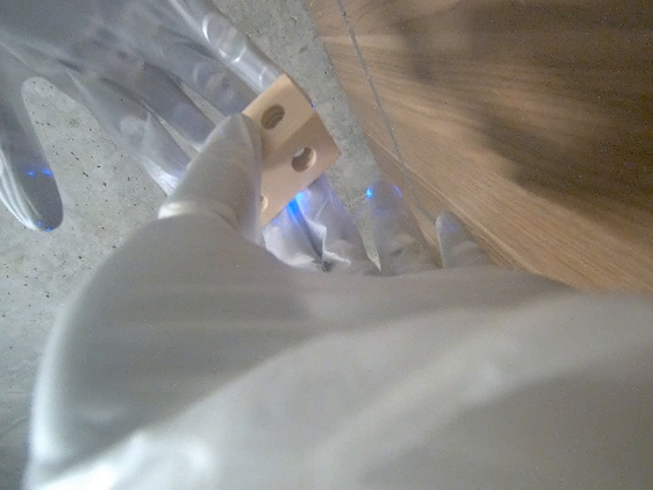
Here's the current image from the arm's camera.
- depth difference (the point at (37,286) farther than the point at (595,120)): 57.6 centimeters
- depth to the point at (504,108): 17.7 centimeters
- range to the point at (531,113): 15.8 centimeters
